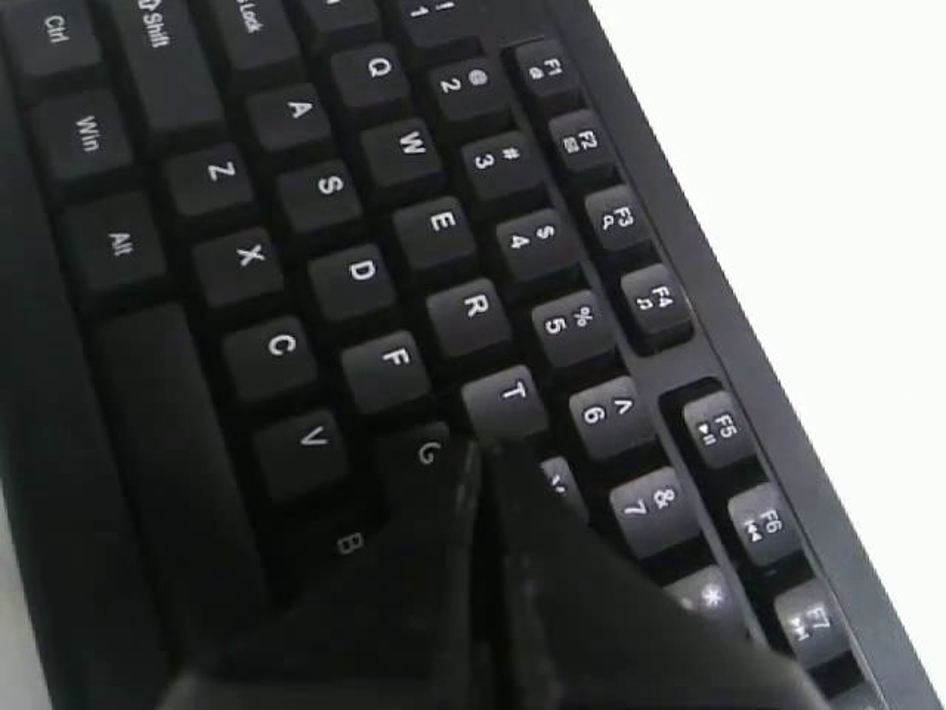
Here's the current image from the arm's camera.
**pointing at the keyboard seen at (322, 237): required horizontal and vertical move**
31 mm left / 39 mm up

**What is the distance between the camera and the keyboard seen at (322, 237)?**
144 mm

